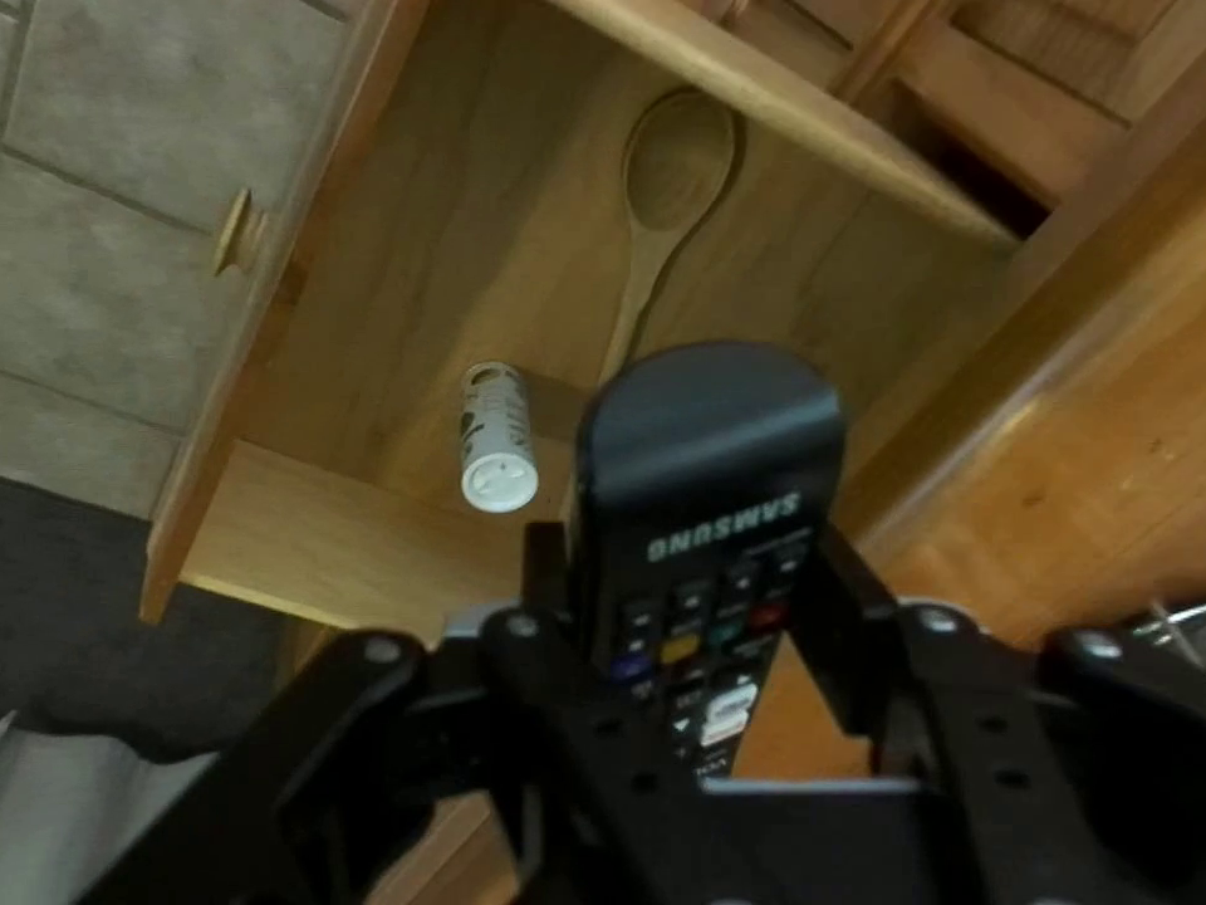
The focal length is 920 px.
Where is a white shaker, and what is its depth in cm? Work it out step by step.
Pixel: (496, 429)
Edges: (460, 438), (533, 436)
Apparent size = √((533 − 460)² + (438 − 436)²) = 73 px
True size ≈ 4.0 cm
Distance = focal length × true size / apparent size = 920 × 4.0 / 73 = 50.4 cm
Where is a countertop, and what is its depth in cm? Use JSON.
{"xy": [1151, 503], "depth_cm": 31.3}
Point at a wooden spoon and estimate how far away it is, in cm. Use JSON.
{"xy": [680, 165], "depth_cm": 48.1}
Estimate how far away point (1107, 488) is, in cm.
30.6
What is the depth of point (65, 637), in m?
1.560
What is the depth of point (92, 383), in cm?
126.3
